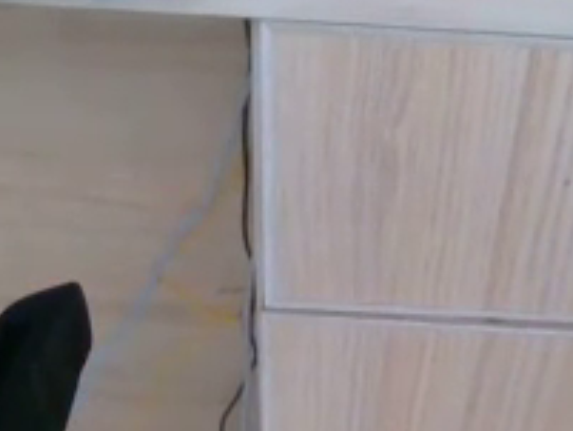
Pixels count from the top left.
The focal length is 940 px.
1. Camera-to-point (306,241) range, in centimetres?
Point (306,241) sits about 35.7 cm away.
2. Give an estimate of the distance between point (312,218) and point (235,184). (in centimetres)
Roughly 60.5 cm in a straight line.
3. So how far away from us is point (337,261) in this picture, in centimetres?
That's 36.3 cm.
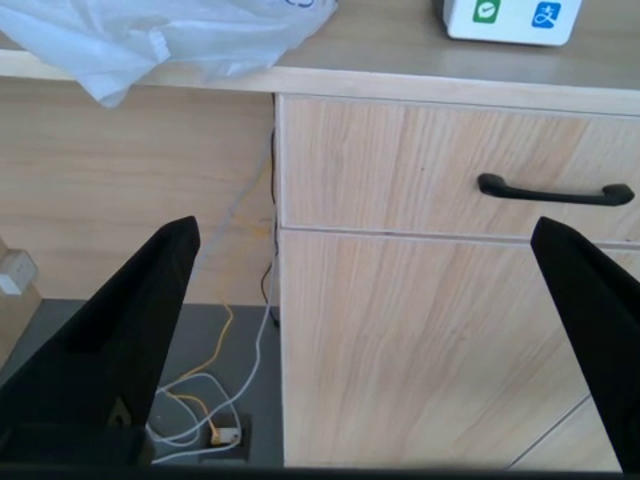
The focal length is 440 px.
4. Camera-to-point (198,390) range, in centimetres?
Point (198,390) sits about 111.0 cm away.
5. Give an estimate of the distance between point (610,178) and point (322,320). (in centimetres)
Roughly 30.4 cm in a straight line.
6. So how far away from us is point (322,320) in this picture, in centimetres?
That's 49.0 cm.
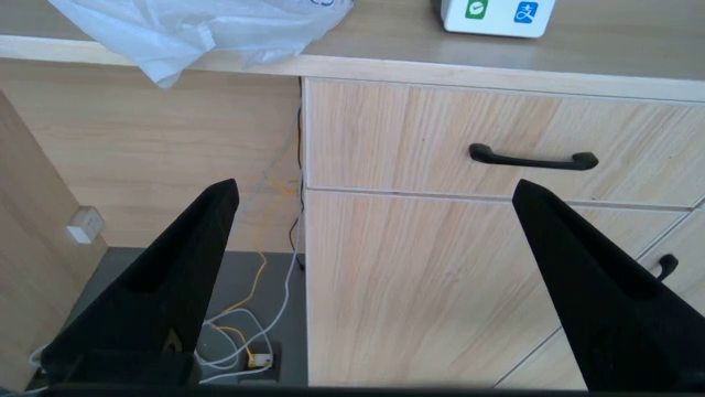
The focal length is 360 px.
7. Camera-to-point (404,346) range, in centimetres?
Point (404,346) sits about 70.3 cm away.
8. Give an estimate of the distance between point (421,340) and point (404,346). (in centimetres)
Roughly 3.9 cm in a straight line.
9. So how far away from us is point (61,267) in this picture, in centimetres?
That's 102.2 cm.
